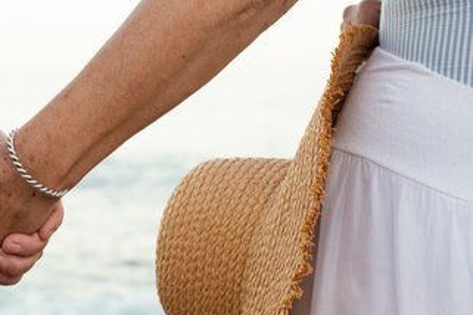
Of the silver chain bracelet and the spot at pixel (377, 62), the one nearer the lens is the spot at pixel (377, 62).
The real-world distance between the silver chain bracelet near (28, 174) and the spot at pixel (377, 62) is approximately 1.1 feet.
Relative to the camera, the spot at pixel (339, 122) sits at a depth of 4.4 feet.
